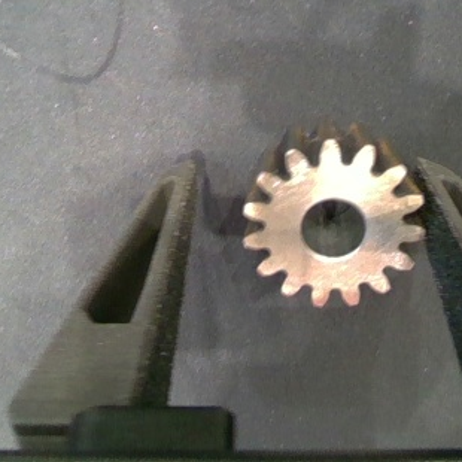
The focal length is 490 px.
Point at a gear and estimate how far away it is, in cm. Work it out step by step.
Pixel: (333, 187)
Edges: (262, 195), (399, 246)
Span in the image = √((399 - 262)² + (246 - 195)²) = 146 px
Physical span ≈ 3.3 cm
Depth = focal length · physical span / span in the image = 490 · 3.3 / 146 = 11.1 cm
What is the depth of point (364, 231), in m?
0.110
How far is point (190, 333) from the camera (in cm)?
15.6
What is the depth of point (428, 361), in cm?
15.2
